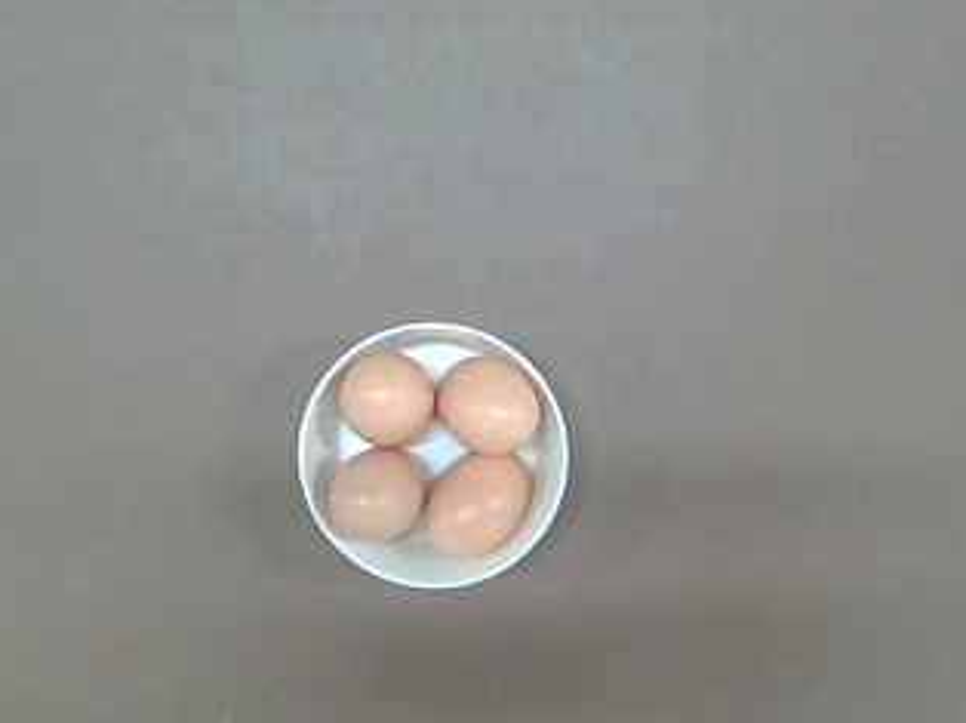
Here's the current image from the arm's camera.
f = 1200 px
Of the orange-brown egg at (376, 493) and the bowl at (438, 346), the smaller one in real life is the orange-brown egg.
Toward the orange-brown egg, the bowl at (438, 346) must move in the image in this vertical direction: down.
